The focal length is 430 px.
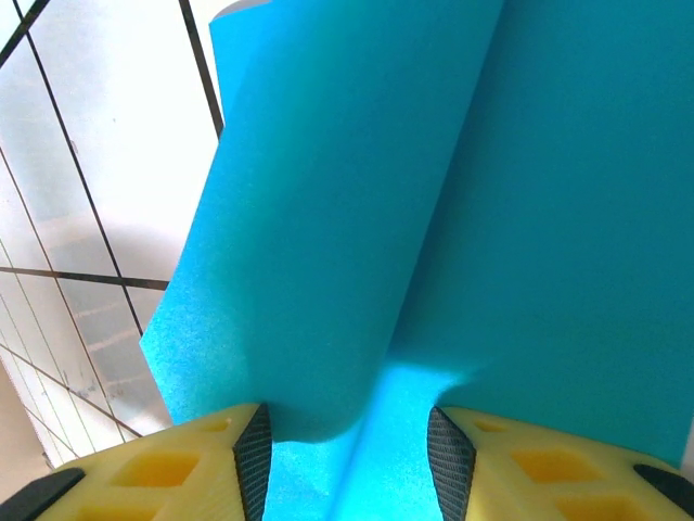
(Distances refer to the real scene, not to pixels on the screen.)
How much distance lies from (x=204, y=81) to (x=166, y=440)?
0.258 ft

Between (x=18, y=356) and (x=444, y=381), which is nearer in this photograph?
(x=444, y=381)

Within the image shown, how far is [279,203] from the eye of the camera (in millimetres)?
84

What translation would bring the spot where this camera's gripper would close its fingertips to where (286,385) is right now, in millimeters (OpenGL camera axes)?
(-15, 8, -1)

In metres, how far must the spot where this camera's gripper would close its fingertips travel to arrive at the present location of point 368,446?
0.017

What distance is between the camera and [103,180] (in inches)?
6.18

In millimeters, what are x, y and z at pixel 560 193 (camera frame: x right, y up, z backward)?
(31, 10, -61)

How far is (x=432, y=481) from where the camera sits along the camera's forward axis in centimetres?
9.5

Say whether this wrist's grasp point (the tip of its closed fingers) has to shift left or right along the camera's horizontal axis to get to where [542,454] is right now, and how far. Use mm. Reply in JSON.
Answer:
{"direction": "right", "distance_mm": 30}

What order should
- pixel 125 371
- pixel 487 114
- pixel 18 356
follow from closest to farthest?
pixel 487 114 < pixel 125 371 < pixel 18 356

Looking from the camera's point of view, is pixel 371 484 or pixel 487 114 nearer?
pixel 487 114

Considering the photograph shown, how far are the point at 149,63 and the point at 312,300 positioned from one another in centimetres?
8.1

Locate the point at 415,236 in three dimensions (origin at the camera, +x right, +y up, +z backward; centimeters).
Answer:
(1.2, 0.5, -7.6)

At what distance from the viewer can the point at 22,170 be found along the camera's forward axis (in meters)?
0.216

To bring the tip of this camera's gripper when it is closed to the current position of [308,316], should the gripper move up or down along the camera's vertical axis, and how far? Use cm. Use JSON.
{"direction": "up", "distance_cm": 2.4}

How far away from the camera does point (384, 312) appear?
3.28 inches

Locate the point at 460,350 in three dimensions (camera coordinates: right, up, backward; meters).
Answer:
(0.022, -0.016, -0.081)

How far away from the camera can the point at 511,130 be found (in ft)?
0.205

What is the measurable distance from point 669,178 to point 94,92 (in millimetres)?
156

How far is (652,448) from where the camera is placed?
6.5 cm

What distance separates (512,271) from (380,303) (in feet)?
0.083

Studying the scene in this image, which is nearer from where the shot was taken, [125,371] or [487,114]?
[487,114]

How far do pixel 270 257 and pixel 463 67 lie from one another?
0.050m

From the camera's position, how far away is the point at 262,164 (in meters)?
0.085

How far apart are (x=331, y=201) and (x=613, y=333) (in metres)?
0.050

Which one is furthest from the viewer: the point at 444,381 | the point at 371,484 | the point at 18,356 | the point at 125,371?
the point at 18,356

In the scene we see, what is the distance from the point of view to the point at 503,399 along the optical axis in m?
0.079
